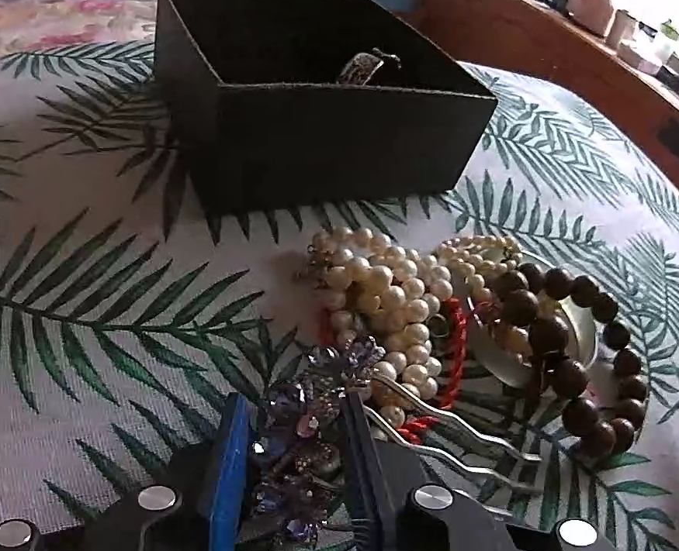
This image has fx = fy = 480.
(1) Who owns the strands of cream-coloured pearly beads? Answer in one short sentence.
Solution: The photo can't show who owns them.
(2) What's nearer the camera in this picture, the spot at pixel (342,319) or the purple rhinestone hair comb located at (304,437)? Reply in plain English.
Solution: When the spot at pixel (342,319) and the purple rhinestone hair comb located at (304,437) are compared by distance to the camera, the closer is the purple rhinestone hair comb located at (304,437).
(3) Please report the distance between the lens and the spot at pixel (277,300). Report lengths in millimetres. Reply in plain English.
Solution: The image puts the spot at pixel (277,300) at a depth of 161 mm.
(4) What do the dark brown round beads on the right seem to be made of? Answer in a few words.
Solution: Probably wood
(5) The spot at pixel (214,549) is less than 200 mm from camera, true?
Solution: Yes.
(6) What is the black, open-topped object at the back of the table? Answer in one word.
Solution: Box
